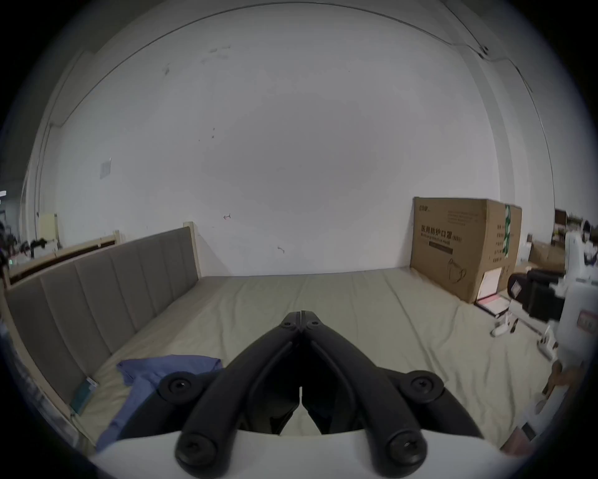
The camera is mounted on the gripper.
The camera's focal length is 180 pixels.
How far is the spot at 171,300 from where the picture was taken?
730mm
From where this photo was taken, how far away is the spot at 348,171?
1008mm
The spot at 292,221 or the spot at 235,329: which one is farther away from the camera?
The spot at 292,221
